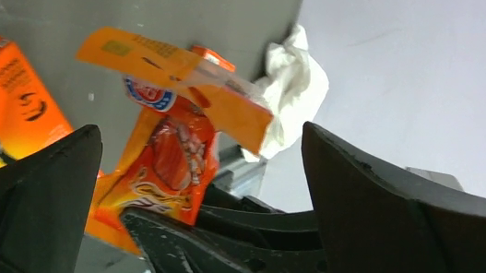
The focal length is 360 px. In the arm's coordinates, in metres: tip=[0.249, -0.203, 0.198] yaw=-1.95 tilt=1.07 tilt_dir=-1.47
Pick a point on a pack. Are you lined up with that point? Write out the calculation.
Pack: pixel (170, 159)
Spot straight below the gripper: (184, 126)
Gap right in the image ≈ -0.001 m
Gap up in the image ≈ -0.020 m
Image right, in the arm's axes = (cos(yaw), sin(yaw)) = (cos(-1.95), sin(-1.95)) = (-0.370, -0.929)
Image up, in the arm's axes = (-sin(yaw), cos(yaw)) = (0.929, -0.370)
Move = gap right × image right + gap up × image up = -0.001 × (-0.370, -0.929) + (-0.020) × (0.929, -0.370) = (-0.018, 0.008) m
Goal = tip + move = (0.249, -0.203) + (-0.018, 0.008) = (0.231, -0.195) m
Length of the move = √((-0.018)² + 0.008²) = 0.01970 m
Lined up (within 0.02 m)? 0.01970 < 0.02, so yes
